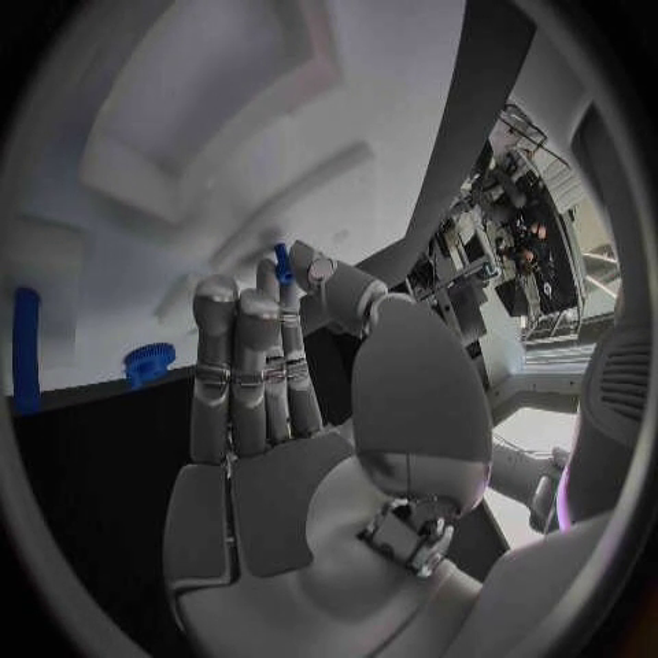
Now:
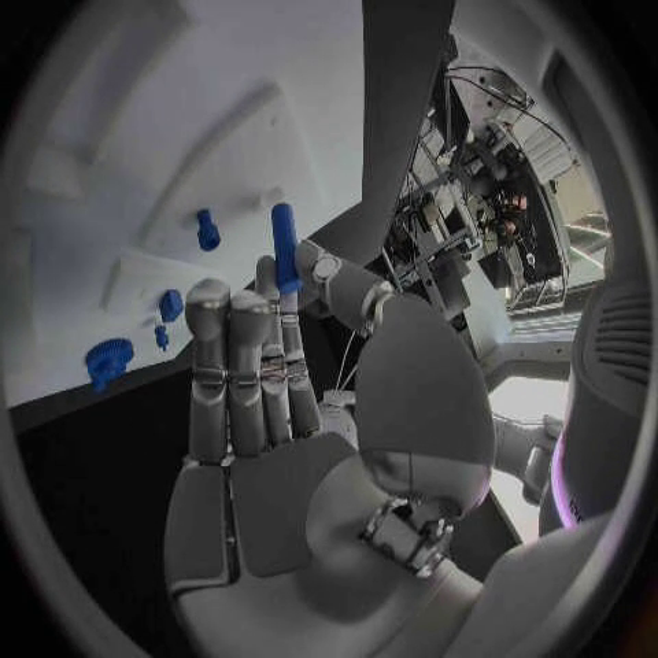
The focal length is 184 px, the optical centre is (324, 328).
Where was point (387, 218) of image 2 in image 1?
[419, 250]
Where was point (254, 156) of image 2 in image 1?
[336, 200]
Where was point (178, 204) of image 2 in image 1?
[260, 231]
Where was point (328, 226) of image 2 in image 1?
[370, 257]
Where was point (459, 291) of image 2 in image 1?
[476, 318]
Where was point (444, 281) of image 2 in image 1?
[462, 308]
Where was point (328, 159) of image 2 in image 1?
[389, 205]
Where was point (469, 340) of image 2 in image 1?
[482, 367]
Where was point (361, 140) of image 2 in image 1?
[418, 191]
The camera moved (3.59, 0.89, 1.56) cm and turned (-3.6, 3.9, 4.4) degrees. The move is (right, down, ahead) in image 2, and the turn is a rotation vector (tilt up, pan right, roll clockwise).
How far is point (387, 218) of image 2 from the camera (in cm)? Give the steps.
In image 1: (419, 250)
Lens distortion: too large to triangulate
Estimated depth ≈ 30.7 cm
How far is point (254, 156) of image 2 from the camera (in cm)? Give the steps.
In image 1: (336, 200)
Lens distortion: too large to triangulate
Estimated depth ≈ 8.5 cm
